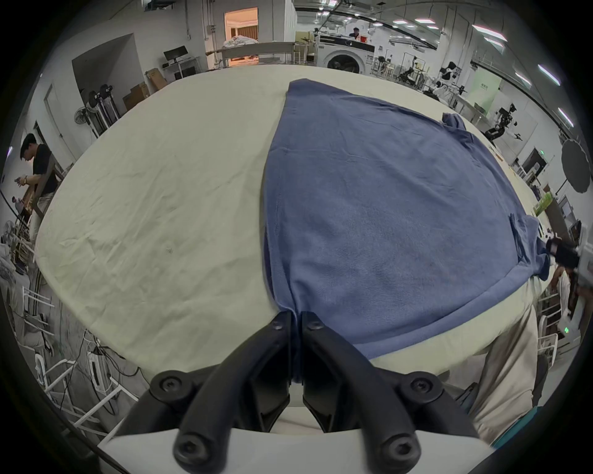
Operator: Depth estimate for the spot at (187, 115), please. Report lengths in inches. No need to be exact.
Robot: 10 in
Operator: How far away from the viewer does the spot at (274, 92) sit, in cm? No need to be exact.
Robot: 29 cm
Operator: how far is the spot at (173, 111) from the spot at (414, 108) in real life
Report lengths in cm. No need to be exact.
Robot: 67 cm
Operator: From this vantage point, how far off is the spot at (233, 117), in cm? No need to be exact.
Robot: 24 cm
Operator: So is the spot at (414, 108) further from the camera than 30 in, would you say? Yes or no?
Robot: no
